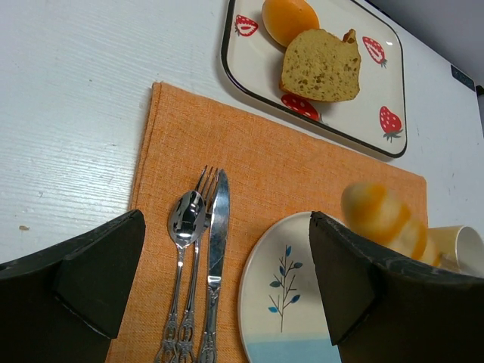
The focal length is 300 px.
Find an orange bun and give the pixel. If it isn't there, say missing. column 286, row 17
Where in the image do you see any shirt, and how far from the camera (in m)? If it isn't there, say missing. missing
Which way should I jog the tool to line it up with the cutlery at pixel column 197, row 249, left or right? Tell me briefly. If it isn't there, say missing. left
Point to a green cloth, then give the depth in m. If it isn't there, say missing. missing
